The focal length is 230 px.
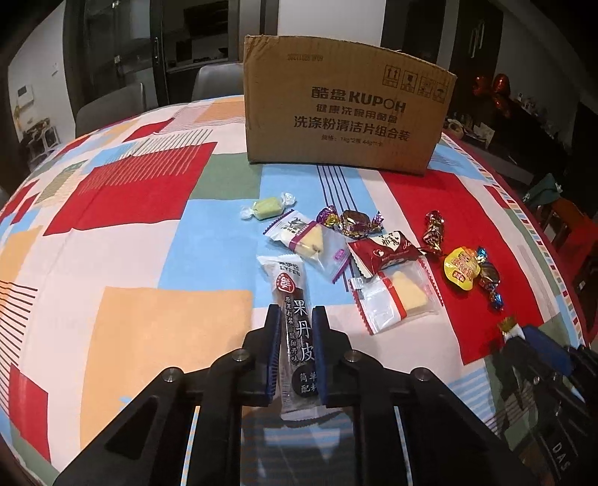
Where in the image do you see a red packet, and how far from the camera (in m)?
(387, 252), 0.154 m

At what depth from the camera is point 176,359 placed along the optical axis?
0.115 metres

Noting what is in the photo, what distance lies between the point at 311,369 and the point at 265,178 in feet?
0.637

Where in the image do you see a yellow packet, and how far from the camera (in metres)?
(462, 267), 0.152 metres

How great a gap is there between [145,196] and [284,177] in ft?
0.526

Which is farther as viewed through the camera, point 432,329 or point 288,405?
point 432,329

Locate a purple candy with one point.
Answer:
(353, 222)

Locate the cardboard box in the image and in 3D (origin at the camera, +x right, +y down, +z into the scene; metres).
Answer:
[344,108], at (0.049, -0.150, 0.200)

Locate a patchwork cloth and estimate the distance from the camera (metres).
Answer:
(112, 262), 0.155 metres

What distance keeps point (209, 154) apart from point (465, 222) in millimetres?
335

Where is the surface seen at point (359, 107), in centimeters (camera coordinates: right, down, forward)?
(6.5, -15.3, 19.7)

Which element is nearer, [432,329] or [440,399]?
[440,399]

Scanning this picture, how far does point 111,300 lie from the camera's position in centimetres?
13.3

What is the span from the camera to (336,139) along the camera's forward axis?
22.9 cm

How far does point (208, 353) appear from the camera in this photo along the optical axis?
0.120 metres

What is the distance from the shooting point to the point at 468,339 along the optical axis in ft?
0.423

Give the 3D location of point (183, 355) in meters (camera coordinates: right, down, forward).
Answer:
(-0.068, 0.061, 0.118)

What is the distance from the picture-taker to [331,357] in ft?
0.259

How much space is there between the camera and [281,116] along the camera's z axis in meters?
0.206

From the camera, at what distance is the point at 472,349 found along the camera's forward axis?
0.123 metres

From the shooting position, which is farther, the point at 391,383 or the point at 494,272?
the point at 494,272

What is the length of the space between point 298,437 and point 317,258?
0.118 m

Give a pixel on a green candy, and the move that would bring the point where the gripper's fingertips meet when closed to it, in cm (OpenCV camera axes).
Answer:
[267,208], offset (-2.4, -7.4, 6.1)
